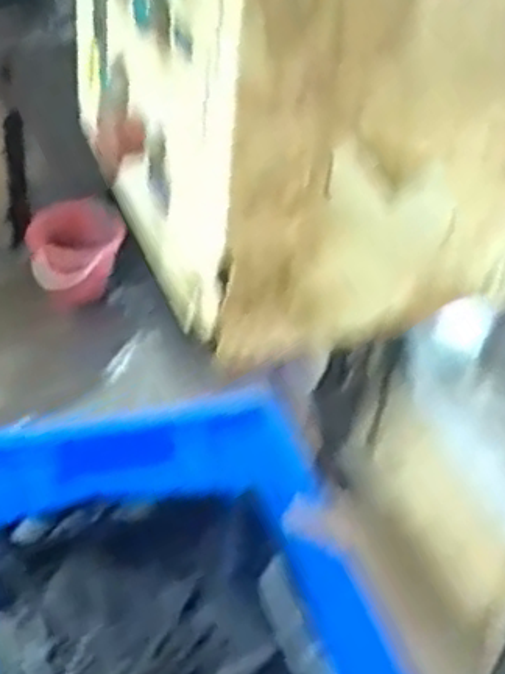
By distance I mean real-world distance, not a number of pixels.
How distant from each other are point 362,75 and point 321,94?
2.1 cm

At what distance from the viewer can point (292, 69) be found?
1.300 ft

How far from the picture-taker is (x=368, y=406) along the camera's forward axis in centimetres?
77.2

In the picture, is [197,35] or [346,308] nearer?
[197,35]

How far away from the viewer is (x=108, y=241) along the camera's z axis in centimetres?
202.0

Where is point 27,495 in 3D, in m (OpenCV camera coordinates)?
(-0.205, 0.143, 0.848)

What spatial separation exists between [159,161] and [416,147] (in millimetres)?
147

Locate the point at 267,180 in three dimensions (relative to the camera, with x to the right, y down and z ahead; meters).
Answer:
(0.007, -0.073, 0.427)

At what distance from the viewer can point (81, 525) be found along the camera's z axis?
850mm

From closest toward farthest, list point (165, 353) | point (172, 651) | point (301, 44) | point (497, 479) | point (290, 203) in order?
point (301, 44), point (290, 203), point (497, 479), point (172, 651), point (165, 353)

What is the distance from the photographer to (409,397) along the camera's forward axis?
0.733 m

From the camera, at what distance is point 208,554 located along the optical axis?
2.698ft

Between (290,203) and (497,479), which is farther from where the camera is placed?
(497,479)

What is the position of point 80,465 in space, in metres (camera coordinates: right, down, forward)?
(-0.156, 0.116, 0.846)

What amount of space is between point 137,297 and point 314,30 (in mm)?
1645

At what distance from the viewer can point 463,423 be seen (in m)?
0.693

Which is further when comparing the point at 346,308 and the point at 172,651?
the point at 172,651

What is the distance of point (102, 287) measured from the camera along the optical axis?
205.7 centimetres

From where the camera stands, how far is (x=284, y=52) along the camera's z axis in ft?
1.277

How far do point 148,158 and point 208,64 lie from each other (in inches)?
3.90

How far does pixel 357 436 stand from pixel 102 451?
0.230 metres

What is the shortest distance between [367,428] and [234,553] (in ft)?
0.536

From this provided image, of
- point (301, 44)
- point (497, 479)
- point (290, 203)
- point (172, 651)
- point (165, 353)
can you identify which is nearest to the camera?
point (301, 44)
